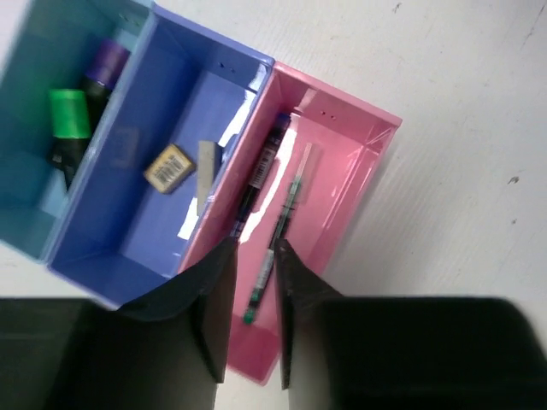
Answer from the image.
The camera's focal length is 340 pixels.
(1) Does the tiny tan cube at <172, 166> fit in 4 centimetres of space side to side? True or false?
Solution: True
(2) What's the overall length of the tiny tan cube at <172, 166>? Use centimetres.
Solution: It measures roughly 3.4 centimetres.
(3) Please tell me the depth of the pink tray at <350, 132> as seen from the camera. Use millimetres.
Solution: It's roughly 232 millimetres from the lens.
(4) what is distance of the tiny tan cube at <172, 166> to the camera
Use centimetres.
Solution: That's 24.6 centimetres.
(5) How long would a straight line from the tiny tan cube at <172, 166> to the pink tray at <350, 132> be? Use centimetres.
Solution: approx 13.0 centimetres
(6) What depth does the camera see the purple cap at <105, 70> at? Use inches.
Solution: It's 9.6 inches away.
